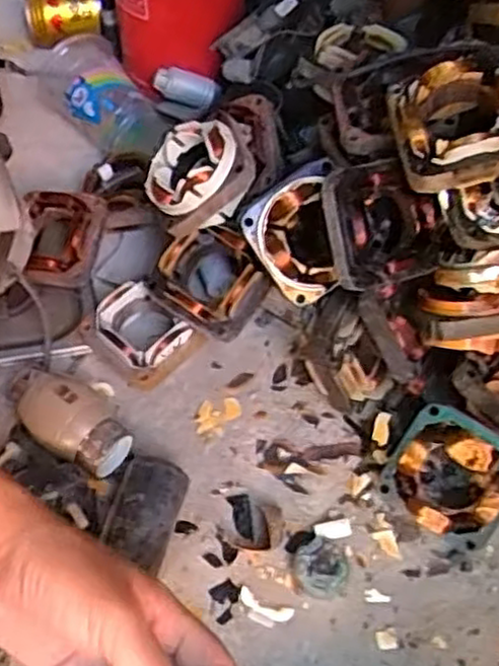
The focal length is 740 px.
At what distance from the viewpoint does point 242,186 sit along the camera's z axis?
1.742 ft

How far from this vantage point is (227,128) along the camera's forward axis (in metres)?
0.536

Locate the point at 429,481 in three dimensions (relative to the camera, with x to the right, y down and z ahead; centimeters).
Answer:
(13.1, 10.8, 54.9)

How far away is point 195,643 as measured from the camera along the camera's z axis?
34.9cm

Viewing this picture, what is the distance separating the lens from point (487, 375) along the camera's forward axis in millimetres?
510

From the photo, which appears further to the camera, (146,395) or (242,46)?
(242,46)

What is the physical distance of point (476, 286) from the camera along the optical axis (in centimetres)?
49.7

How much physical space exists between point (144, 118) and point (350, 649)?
48.8 cm

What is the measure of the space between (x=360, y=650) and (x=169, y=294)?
0.914 feet

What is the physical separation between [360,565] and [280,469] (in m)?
0.086

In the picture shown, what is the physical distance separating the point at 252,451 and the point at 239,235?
16.3 centimetres

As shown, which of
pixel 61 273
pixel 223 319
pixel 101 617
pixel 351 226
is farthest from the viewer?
pixel 61 273

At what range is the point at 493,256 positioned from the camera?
1.618 ft

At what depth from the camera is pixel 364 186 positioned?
0.489 m

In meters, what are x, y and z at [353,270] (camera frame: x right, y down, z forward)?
(0.068, -0.042, 0.489)

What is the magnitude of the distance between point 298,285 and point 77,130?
0.343m

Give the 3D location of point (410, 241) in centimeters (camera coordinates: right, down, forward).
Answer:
(11.0, -6.3, 51.0)

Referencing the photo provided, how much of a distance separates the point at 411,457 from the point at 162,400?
0.192 meters

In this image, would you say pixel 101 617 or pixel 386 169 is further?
pixel 386 169

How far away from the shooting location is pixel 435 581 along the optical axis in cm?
51.7

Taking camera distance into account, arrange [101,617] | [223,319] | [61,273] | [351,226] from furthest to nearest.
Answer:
[61,273], [223,319], [351,226], [101,617]

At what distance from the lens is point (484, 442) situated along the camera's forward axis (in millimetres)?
507
